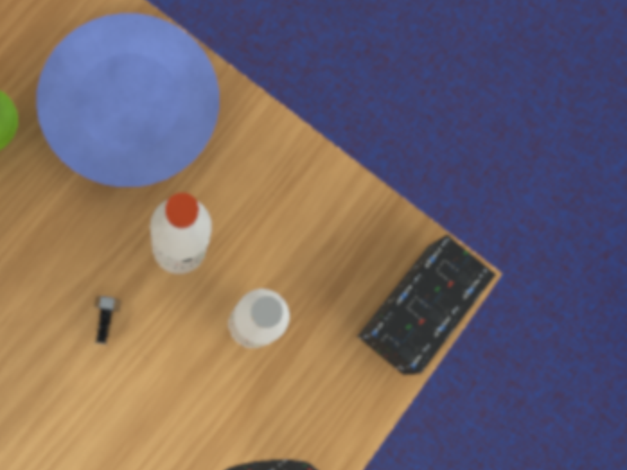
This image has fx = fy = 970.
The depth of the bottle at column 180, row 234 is 89.8 cm.
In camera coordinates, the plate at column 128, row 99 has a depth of 109.7 cm.
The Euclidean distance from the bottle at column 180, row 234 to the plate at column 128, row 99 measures 26.8 cm.
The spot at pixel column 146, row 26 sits 110.3 cm from the camera.
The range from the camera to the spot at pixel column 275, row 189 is 111.0 cm.
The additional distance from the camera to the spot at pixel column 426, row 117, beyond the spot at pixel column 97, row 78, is 95.9 cm.
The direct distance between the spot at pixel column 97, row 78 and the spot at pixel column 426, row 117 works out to 107.7 cm.
